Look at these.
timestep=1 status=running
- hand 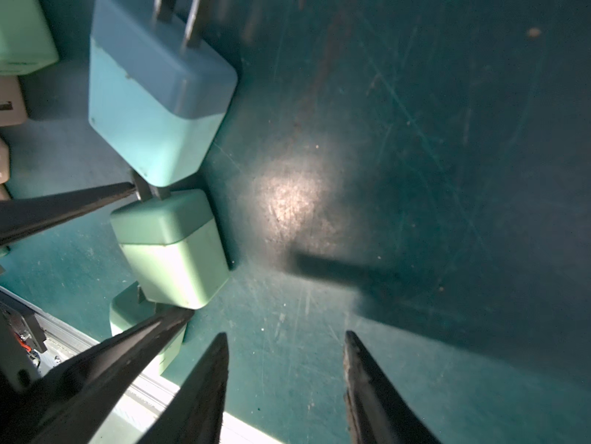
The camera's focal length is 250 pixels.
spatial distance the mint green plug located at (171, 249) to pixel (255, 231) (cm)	3.6
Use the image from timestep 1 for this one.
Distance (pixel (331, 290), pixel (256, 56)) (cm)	9.0
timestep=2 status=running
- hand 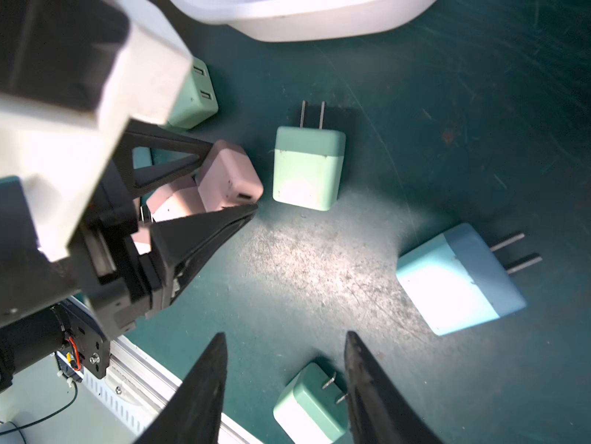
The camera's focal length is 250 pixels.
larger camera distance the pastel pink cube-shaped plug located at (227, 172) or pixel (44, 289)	pastel pink cube-shaped plug located at (227, 172)
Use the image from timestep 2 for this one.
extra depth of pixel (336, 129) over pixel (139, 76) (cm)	9.7
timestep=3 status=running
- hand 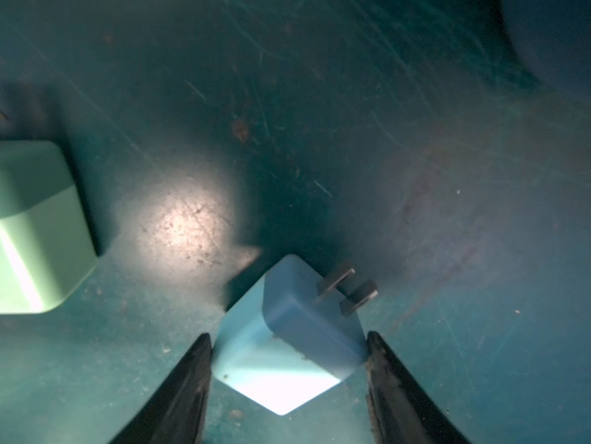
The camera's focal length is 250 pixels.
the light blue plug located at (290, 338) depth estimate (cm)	7.9
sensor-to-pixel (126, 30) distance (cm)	6.6
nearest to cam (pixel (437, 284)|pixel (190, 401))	pixel (190, 401)
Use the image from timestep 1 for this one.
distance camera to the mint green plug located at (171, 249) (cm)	9.7
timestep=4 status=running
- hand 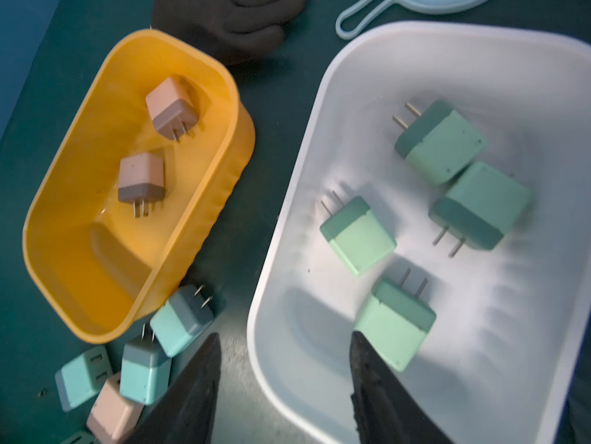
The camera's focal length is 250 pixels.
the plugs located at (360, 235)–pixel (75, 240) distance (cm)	30.2
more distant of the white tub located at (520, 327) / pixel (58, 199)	pixel (58, 199)
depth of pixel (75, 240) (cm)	26.2
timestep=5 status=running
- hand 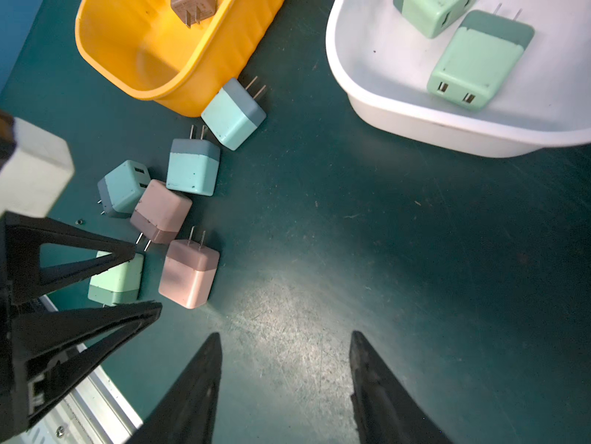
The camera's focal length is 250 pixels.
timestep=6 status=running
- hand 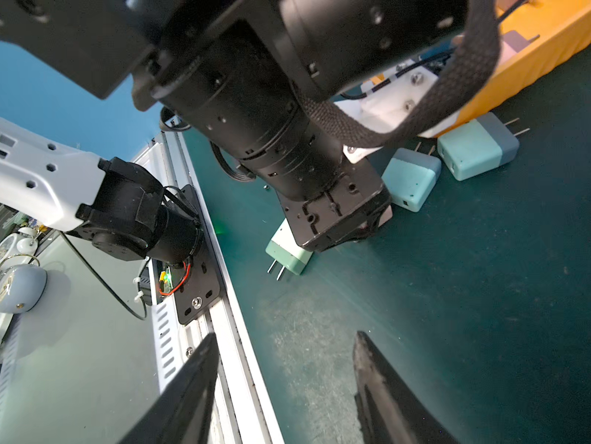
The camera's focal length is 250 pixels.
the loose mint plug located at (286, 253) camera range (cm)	26.0
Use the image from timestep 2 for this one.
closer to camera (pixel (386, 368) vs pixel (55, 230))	pixel (55, 230)
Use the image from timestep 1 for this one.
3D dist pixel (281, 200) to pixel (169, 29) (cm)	6.5
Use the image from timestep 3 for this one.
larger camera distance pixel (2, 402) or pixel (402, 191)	pixel (2, 402)
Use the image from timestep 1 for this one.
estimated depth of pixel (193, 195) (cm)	10.5
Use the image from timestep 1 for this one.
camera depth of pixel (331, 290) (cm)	11.1
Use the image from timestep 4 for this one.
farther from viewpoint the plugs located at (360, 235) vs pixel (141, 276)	pixel (141, 276)
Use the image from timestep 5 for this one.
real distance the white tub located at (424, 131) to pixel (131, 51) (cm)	31.2
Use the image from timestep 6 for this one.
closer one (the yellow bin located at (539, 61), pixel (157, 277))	yellow bin located at (539, 61)
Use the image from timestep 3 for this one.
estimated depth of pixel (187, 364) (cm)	8.3
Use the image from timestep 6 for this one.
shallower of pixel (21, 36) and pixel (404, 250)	pixel (21, 36)
